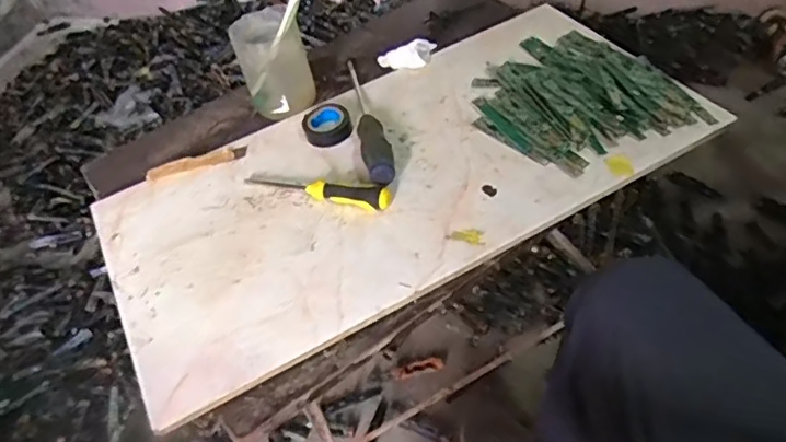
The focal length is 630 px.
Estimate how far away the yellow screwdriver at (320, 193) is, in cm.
63.4
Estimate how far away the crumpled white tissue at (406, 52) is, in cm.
75.6
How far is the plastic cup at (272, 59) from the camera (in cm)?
72.1
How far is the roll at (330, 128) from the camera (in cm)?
70.3
